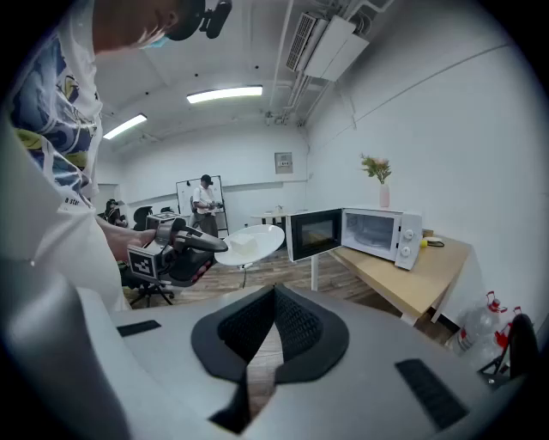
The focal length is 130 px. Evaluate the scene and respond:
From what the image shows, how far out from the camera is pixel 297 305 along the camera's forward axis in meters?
0.077

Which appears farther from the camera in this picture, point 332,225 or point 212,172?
point 212,172

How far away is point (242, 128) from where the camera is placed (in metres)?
2.848

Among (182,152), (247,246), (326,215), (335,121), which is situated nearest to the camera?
(247,246)

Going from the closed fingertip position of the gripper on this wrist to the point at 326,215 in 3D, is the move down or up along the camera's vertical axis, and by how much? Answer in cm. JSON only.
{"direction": "up", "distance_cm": 7.9}

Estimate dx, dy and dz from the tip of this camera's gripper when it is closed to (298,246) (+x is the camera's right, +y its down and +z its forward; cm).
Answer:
(12.4, 7.8, 52.7)

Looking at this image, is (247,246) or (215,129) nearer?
(247,246)

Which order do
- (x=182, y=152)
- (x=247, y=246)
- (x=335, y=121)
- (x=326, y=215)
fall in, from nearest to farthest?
(x=247, y=246) → (x=326, y=215) → (x=335, y=121) → (x=182, y=152)

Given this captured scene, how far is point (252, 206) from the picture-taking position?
325.8cm

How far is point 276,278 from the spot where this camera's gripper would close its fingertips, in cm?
169.7

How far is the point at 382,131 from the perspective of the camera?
1.077m

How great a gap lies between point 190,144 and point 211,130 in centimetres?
64.7

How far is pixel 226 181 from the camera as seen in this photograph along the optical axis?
3028 mm

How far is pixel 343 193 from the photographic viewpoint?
6.646ft

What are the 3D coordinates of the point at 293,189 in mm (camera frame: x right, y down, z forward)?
(508, -802, 3347)

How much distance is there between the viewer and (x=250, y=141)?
115.72 inches

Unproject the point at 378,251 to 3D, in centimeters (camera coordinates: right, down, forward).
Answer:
(53.0, 16.0, 54.7)

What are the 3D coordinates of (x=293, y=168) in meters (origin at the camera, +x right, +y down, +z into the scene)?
(0.504, -1.335, 3.244)

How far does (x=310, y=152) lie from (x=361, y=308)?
3.554m

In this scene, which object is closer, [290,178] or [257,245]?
[257,245]

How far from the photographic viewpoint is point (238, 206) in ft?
10.500

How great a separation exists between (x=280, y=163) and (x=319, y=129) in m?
1.236

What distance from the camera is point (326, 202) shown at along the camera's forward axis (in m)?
2.590

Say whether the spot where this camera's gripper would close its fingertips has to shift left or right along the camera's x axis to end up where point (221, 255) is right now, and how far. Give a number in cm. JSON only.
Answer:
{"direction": "left", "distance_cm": 9.9}

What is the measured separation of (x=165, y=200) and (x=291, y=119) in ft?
12.937

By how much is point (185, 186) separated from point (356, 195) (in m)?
3.626

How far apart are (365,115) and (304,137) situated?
2113 mm
